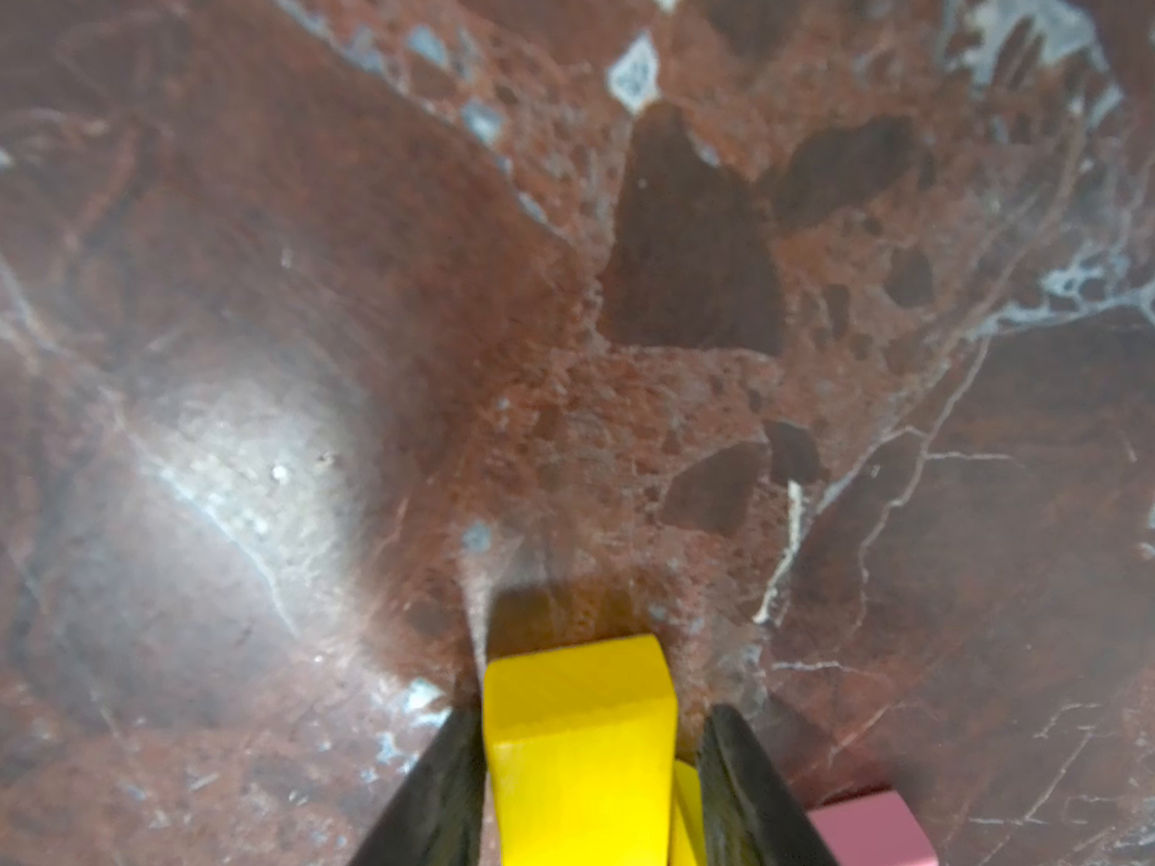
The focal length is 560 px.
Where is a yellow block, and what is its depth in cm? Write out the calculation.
Position in the image: (577, 707)
Endpoints: (491, 777), (670, 777)
Span in the image = 670 - 491 = 179 px
Physical span ~ 2.8 cm
Depth = focal length * physical span / span in the image = 560 * 2.8 / 179 = 8.8 cm
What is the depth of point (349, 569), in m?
0.079
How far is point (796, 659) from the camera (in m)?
0.105
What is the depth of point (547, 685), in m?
0.085
